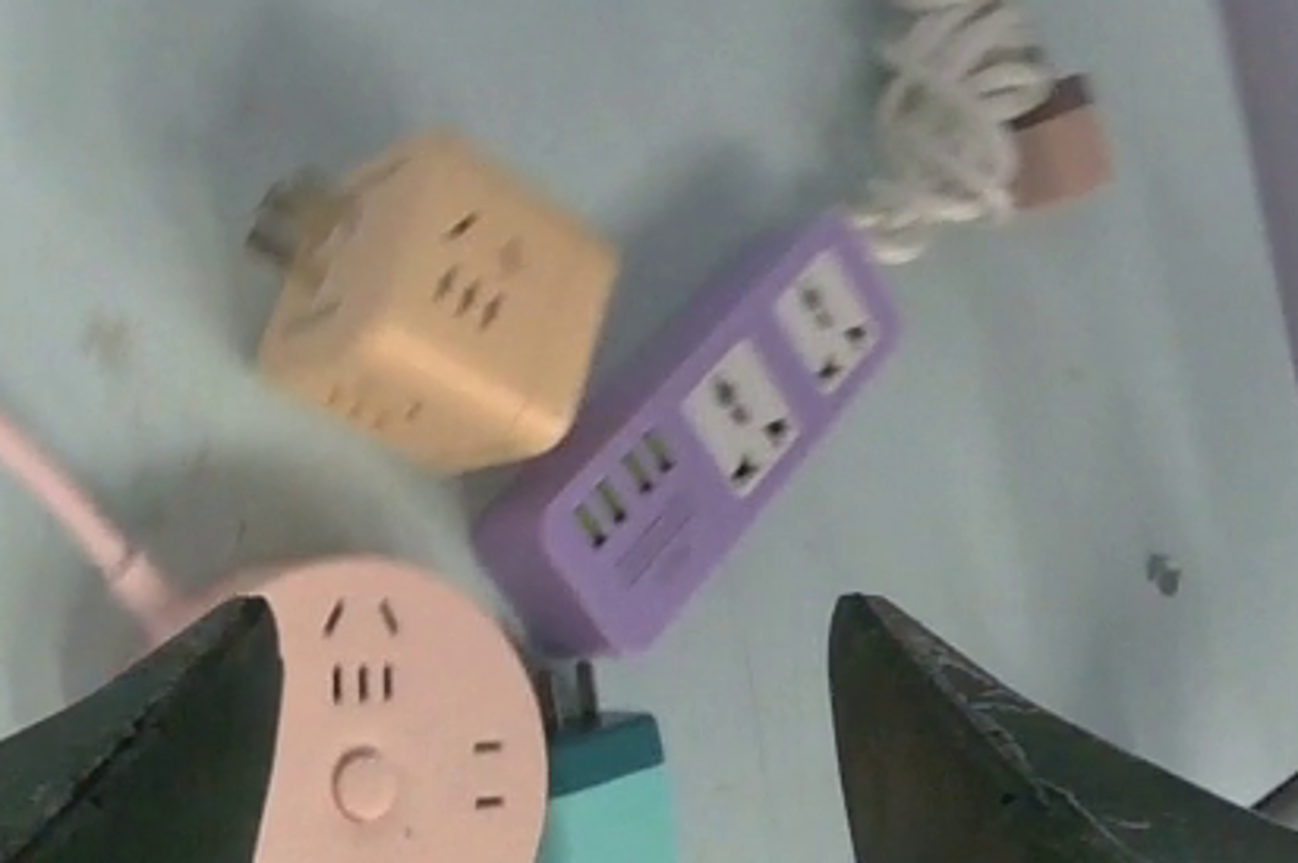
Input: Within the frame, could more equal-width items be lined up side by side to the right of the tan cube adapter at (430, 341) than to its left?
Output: yes
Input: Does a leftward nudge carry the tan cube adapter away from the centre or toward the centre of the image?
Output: away from the centre
